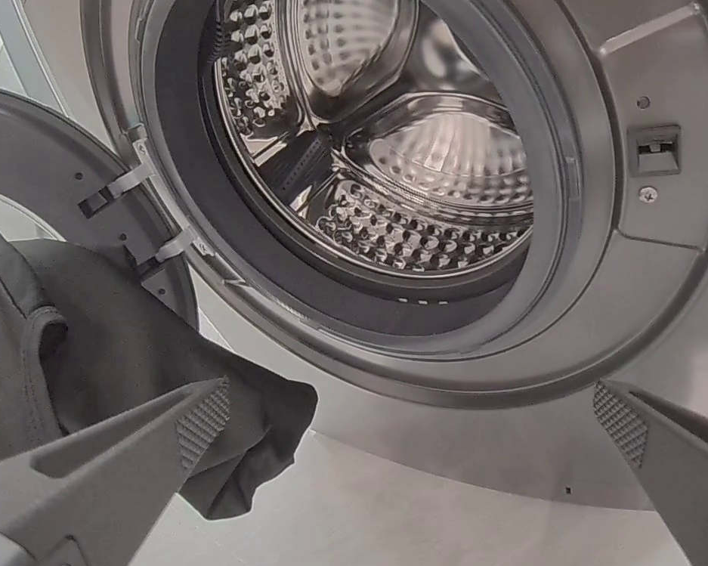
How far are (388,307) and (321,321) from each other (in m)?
0.062

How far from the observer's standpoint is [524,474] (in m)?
0.400

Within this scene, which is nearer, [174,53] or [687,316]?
[687,316]

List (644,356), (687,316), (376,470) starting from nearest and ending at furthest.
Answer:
(687,316)
(644,356)
(376,470)

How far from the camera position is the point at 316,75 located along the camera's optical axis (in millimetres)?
523

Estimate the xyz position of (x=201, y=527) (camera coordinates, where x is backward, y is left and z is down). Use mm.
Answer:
(-619, 259, 420)

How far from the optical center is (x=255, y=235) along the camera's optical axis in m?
0.376

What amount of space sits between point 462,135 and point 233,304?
34.4 cm

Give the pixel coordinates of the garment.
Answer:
(85,348)

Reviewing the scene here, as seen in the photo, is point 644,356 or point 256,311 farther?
point 256,311

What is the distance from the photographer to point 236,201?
1.205ft

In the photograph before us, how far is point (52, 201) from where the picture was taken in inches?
11.73

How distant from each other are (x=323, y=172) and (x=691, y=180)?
497 mm

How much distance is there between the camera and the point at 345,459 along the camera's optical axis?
615mm

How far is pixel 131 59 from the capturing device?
250 millimetres

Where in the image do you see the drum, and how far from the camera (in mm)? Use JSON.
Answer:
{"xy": [388, 153], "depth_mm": 546}

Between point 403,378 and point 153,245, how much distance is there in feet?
0.849

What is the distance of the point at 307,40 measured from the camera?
1.586 feet

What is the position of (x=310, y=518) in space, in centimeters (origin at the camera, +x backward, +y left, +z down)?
(-56.3, 7.0, 35.1)
